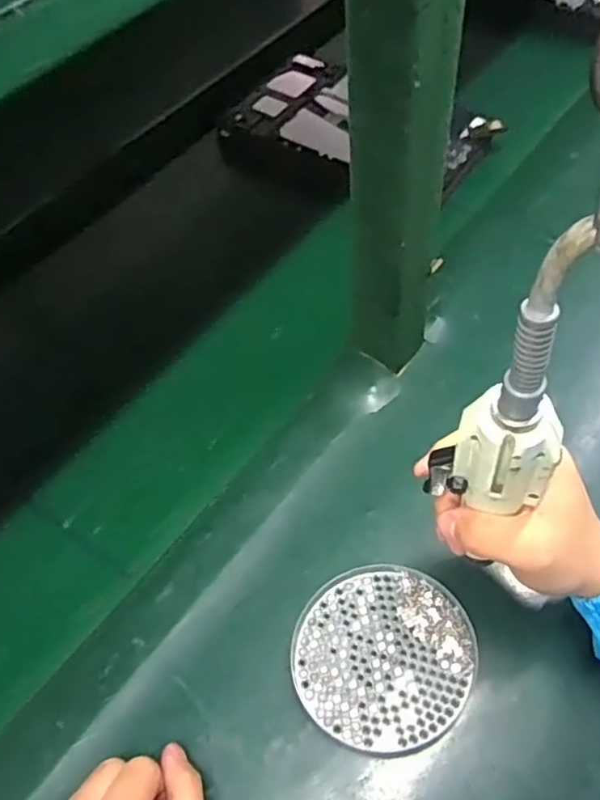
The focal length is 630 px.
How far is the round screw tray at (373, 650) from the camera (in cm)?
40.0
